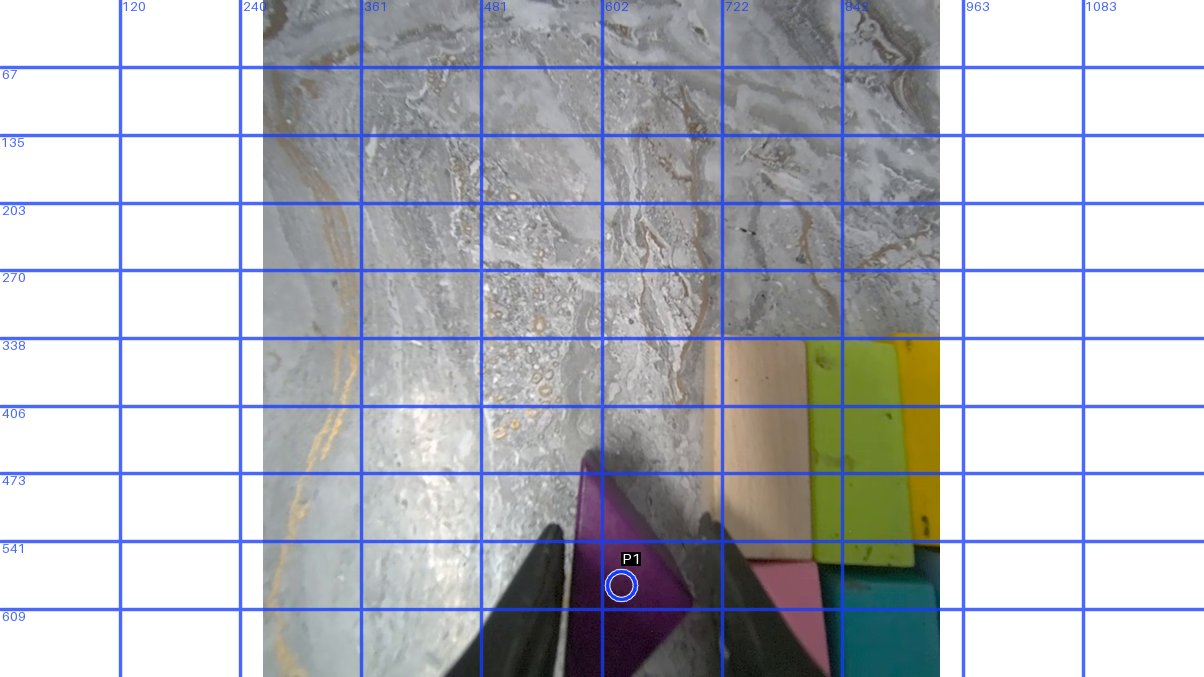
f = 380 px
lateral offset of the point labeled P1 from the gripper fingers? The left-right offset of the point labeled P1 with respect to the end effector is 0.4 centimetres left.
